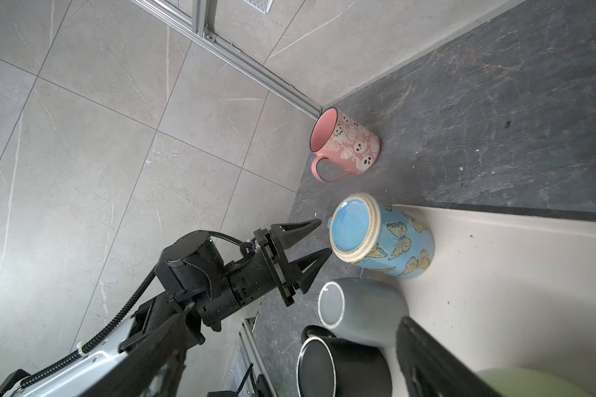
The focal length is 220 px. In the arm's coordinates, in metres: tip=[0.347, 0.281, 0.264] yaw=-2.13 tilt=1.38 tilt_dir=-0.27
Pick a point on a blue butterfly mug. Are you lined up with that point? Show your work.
Blue butterfly mug: pixel (379, 240)
Where the gripper would land, going straight down: (524, 374)
Offset right in the image: about -0.033 m
Offset up in the image: about 0.111 m
Image right, in the arm's axes = (cos(yaw), sin(yaw)) = (cos(-2.13), sin(-2.13)) = (-0.531, -0.848)
Image up, in the arm's axes = (-sin(yaw), cos(yaw)) = (0.848, -0.531)
Move = offset right * image right + offset up * image up = -0.033 * (-0.531, -0.848) + 0.111 * (0.848, -0.531) = (0.112, -0.031) m
Goal = tip + move = (0.347, 0.281) + (0.112, -0.031) = (0.459, 0.250) m
Distance to move = sqrt(0.112^2 + (-0.031)^2) = 0.116 m
Lined up (within 0.02 m)? 0.116 >= 0.02, so no
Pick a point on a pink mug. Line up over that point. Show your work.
Pink mug: pixel (342, 142)
Where the gripper would land, going straight down: (524, 374)
Offset right in the image: about -0.049 m
Offset up in the image: about 0.320 m
Image right, in the arm's axes = (cos(yaw), sin(yaw)) = (cos(-2.13), sin(-2.13)) = (-0.531, -0.848)
Image up, in the arm's axes = (-sin(yaw), cos(yaw)) = (0.848, -0.531)
Move = offset right * image right + offset up * image up = -0.049 * (-0.531, -0.848) + 0.320 * (0.848, -0.531) = (0.297, -0.128) m
Goal = tip + move = (0.347, 0.281) + (0.297, -0.128) = (0.644, 0.153) m
Distance to move = sqrt(0.297^2 + (-0.128)^2) = 0.323 m
Lined up to begin with (within 0.02 m)? 0.323 >= 0.02, so no
